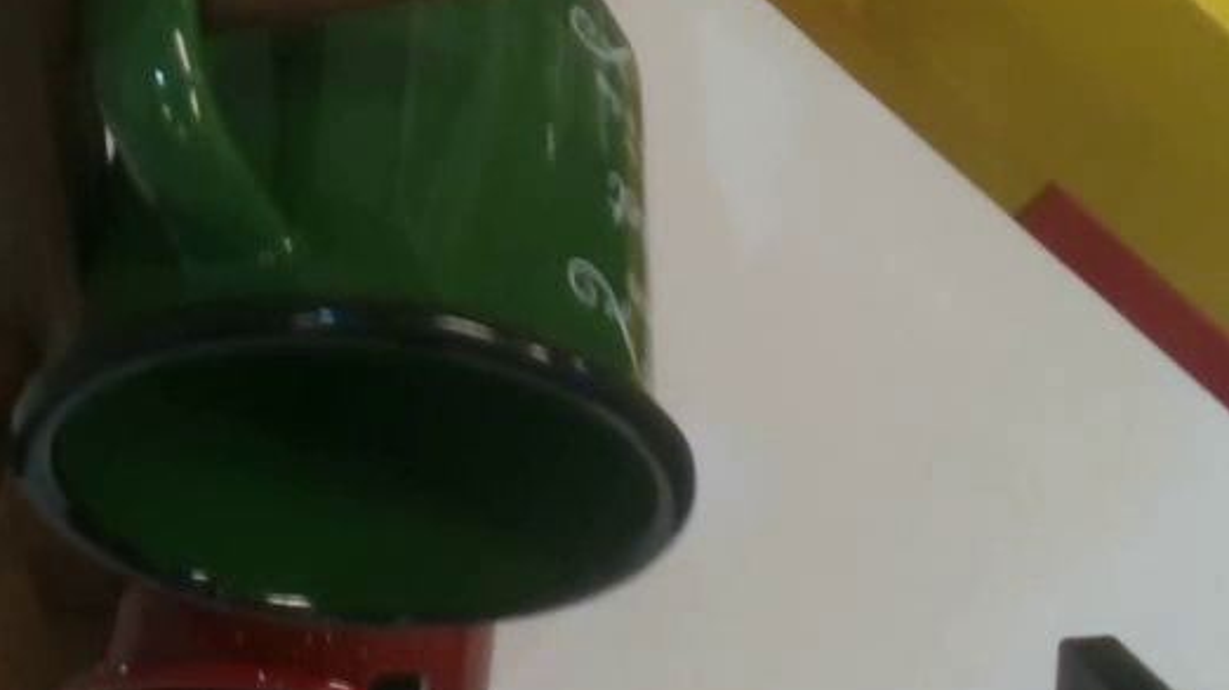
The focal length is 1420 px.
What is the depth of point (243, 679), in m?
0.266
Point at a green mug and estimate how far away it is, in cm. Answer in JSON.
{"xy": [347, 392], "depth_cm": 23.7}
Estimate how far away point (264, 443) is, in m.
0.228
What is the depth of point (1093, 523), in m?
0.470
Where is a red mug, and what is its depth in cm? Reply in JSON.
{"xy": [201, 679], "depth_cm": 26.9}
